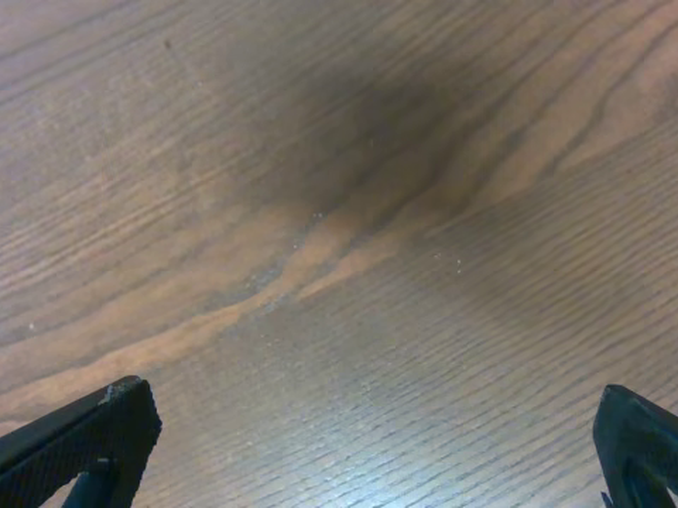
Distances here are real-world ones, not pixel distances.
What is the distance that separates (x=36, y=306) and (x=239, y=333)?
0.124 meters

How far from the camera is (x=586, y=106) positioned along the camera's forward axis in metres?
0.229

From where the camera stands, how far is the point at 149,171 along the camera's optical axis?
0.272 metres

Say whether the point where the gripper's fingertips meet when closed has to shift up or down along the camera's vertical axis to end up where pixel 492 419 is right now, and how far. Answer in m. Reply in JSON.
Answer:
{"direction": "down", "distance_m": 0.046}

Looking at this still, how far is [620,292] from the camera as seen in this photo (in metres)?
0.213

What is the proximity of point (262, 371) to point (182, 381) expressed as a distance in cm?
4.4

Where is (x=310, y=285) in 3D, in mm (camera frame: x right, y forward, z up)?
(-15, 243, -17)

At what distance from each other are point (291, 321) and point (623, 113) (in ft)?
0.665

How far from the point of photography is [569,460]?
8.14 inches

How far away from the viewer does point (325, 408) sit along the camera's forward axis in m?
0.233

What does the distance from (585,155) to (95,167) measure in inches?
10.84

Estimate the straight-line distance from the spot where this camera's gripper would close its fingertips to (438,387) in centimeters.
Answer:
13.9

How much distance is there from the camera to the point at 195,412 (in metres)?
0.245

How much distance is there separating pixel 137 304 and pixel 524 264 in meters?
0.209

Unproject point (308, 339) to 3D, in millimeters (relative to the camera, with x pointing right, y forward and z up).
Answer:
(-15, 239, -44)

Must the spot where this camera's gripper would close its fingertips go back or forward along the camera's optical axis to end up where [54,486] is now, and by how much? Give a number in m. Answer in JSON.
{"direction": "back", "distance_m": 0.024}

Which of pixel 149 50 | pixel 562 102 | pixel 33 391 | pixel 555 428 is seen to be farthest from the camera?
pixel 149 50

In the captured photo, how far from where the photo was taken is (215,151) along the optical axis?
266 mm

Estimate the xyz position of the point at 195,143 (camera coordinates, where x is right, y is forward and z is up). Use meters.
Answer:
(-0.082, 0.269, 0.064)

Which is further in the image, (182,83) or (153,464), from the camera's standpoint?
(182,83)

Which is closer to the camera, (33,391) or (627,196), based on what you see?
(627,196)

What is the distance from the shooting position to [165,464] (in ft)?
0.801

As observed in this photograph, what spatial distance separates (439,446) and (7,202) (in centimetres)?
28.6

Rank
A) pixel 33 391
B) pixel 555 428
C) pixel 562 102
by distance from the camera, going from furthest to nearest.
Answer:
pixel 33 391
pixel 562 102
pixel 555 428

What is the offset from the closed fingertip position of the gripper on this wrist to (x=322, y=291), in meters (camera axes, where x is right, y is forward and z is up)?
(-0.014, 0.147, 0.015)

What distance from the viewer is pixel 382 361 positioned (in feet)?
0.756

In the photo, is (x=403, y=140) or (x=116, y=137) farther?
(x=116, y=137)
